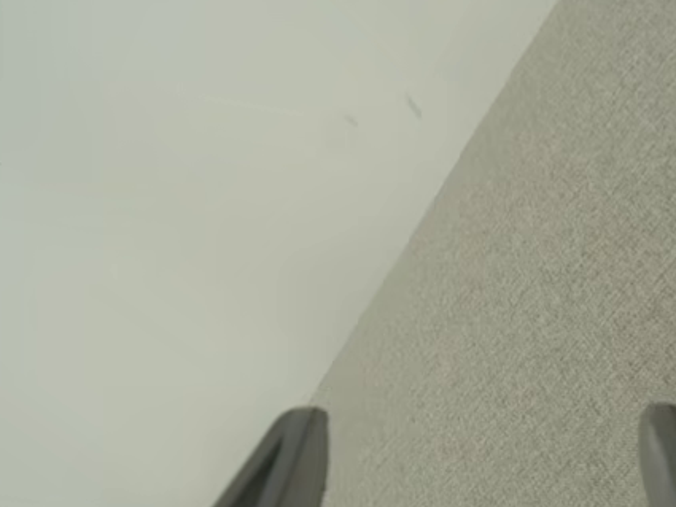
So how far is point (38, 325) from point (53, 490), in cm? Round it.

18 centimetres

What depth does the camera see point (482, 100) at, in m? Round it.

0.58 metres

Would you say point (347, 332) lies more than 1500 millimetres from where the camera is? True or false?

False

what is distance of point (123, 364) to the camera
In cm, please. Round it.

69 centimetres

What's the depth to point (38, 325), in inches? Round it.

27 inches

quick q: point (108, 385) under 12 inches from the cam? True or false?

False

